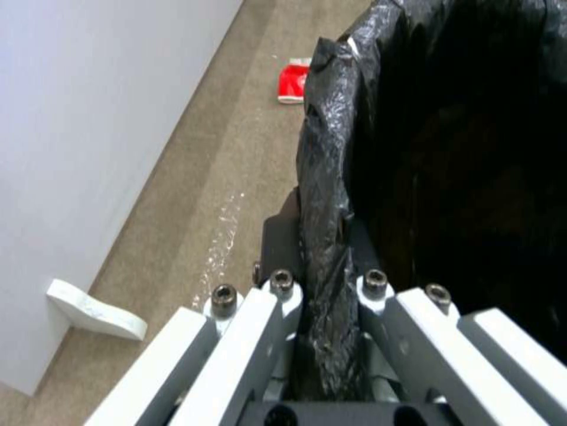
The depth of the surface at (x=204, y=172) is 77 centimeters.
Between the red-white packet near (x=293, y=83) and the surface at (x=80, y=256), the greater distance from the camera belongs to the red-white packet near (x=293, y=83).
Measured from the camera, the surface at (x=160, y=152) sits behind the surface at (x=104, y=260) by 16 centimeters.
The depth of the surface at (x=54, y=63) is 46 centimeters.
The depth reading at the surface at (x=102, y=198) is 59 centimeters.
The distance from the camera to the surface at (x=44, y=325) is 49 centimeters.
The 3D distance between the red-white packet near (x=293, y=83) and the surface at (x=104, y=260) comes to 63 centimeters.
